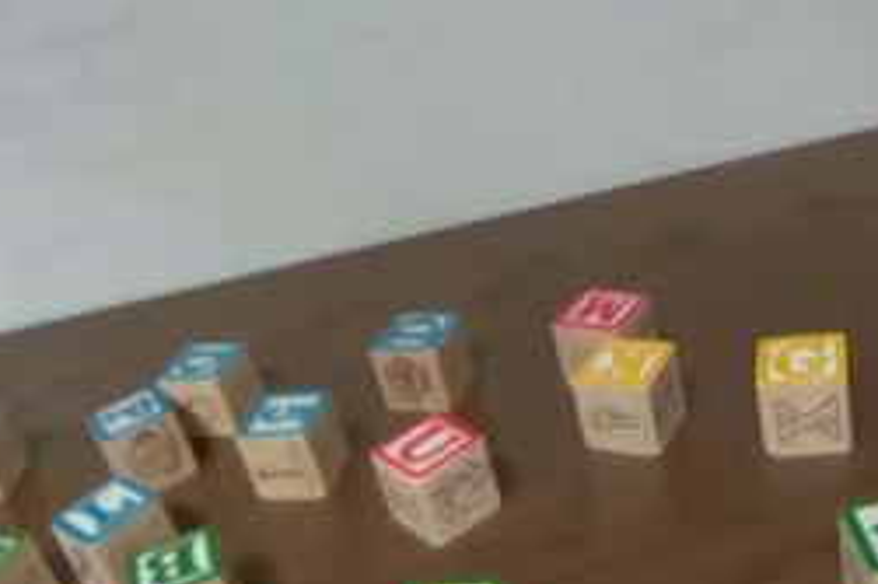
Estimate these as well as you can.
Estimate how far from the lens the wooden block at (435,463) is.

0.383 m

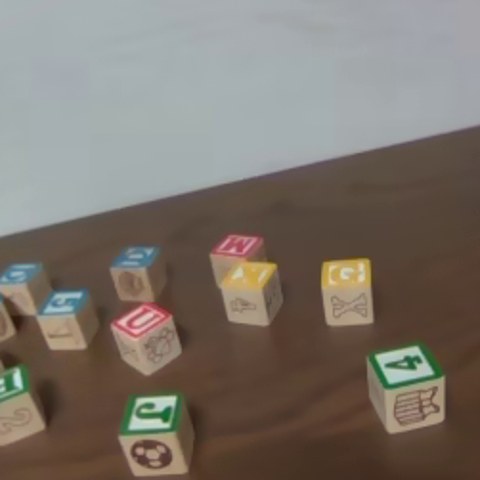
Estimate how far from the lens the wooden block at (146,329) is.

0.383 m

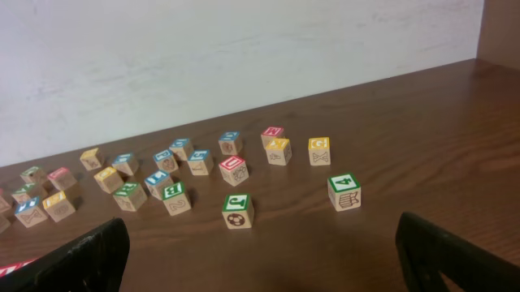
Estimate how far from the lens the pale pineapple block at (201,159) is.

0.420 m

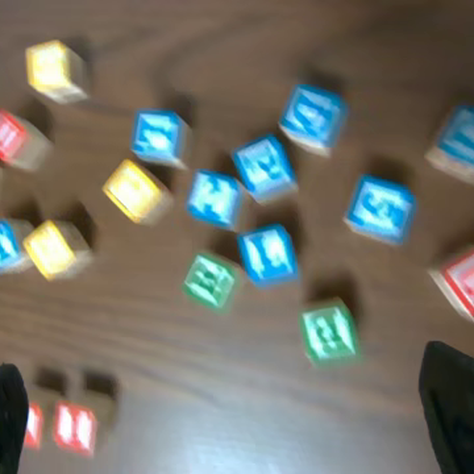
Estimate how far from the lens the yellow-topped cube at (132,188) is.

0.300 m

